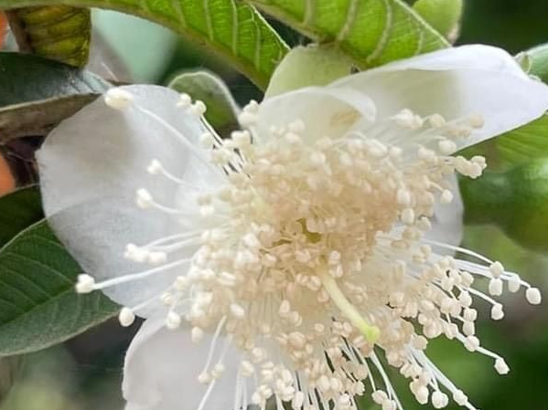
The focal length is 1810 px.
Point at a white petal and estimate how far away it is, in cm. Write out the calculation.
Pixel: (114, 180)
Edge pixels: (106, 293), (145, 85)
Apparent size = √((145 − 106)² + (293 − 85)²) = 212 px
True size ≈ 1.4 cm
Depth = focal length × true size ÷ apparent size = 1810 × 1.4 ÷ 212 = 12.0 cm
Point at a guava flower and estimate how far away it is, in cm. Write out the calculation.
Pixel: (293, 252)
Edge pixels: (80, 287), (544, 110)
Apparent size = √((544 − 80)² + (287 − 110)²) = 497 px
True size ≈ 3.6 cm
Depth = focal length × true size ÷ apparent size = 1810 × 3.6 ÷ 497 = 13.1 cm
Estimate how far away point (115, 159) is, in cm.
12.2
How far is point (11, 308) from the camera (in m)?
0.118
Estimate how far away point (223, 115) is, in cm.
13.2
